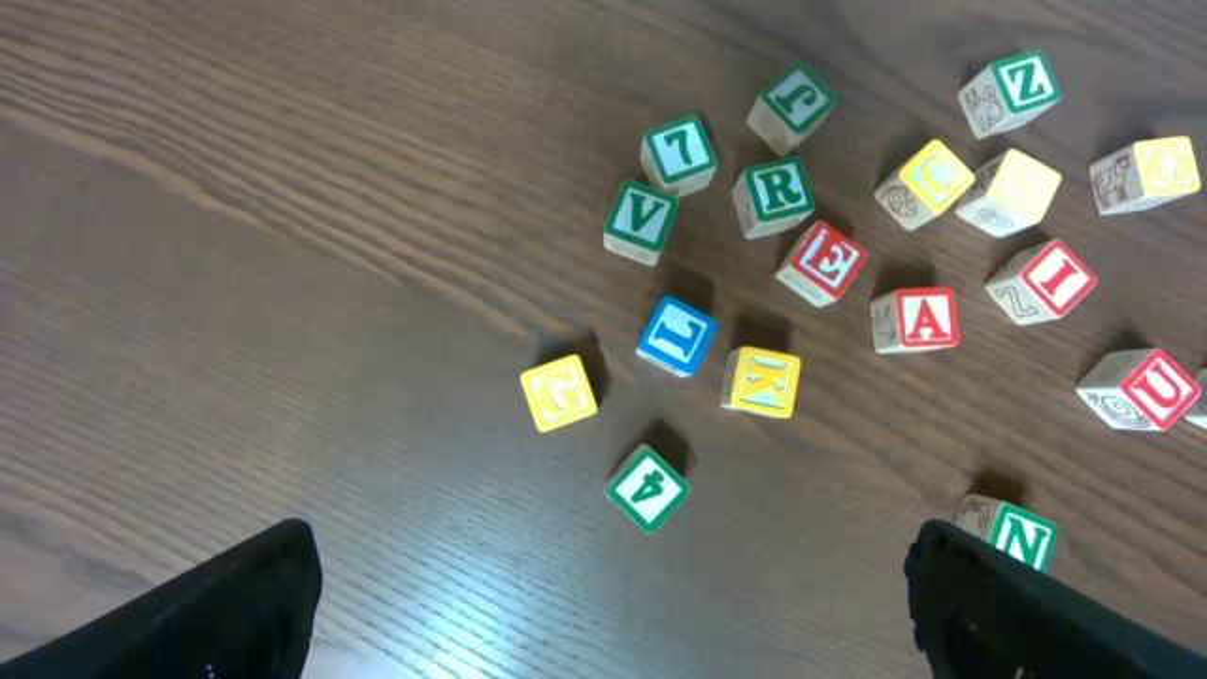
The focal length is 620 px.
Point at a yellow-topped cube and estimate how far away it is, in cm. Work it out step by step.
Position in the image: (1004, 206)
Opposite edges: (975, 176), (1044, 214)
Apparent size = √((1044 − 975)² + (214 − 176)²) = 79 px
Actual size ≈ 3.8 cm
Depth = focal length × actual size / apparent size = 620 × 3.8 / 79 = 29.8 cm
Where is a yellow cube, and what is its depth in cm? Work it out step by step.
Position in the image: (555, 383)
Opposite edges: (528, 403), (588, 383)
Apparent size = √((588 − 528)² + (403 − 383)²) = 63 px
Actual size ≈ 3.0 cm
Depth = focal length × actual size / apparent size = 620 × 3.0 / 63 = 29.5 cm
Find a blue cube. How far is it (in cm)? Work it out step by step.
Position in the image: (681, 329)
Opposite edges: (663, 367), (693, 308)
Apparent size = √((693 − 663)² + (367 − 308)²) = 66 px
Actual size ≈ 3.2 cm
Depth = focal length × actual size / apparent size = 620 × 3.2 / 66 = 30.1 cm
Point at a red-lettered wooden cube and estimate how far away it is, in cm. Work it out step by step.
Position in the image: (819, 270)
Opposite edges: (794, 246), (850, 284)
Apparent size = √((850 − 794)² + (284 − 246)²) = 68 px
Actual size ≈ 3.3 cm
Depth = focal length × actual size / apparent size = 620 × 3.3 / 68 = 30.1 cm
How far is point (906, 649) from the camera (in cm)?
31.0
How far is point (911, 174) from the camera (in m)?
0.31
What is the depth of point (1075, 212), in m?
0.34
